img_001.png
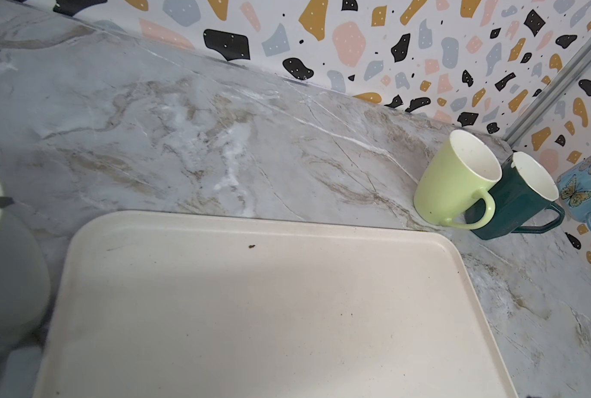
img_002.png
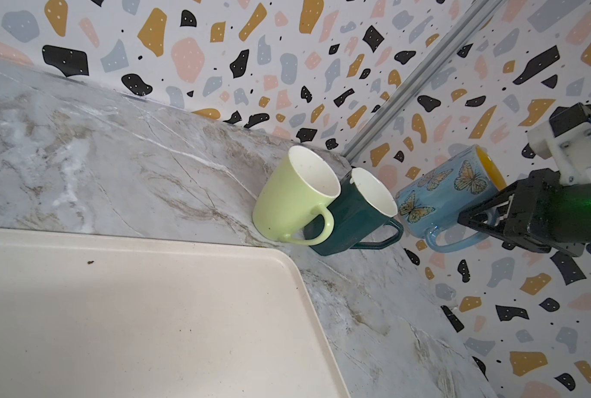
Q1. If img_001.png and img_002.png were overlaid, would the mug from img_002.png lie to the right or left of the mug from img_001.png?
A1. Left

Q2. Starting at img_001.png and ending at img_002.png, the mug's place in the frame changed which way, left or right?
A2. Left

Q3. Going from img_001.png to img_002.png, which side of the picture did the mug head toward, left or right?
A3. Left

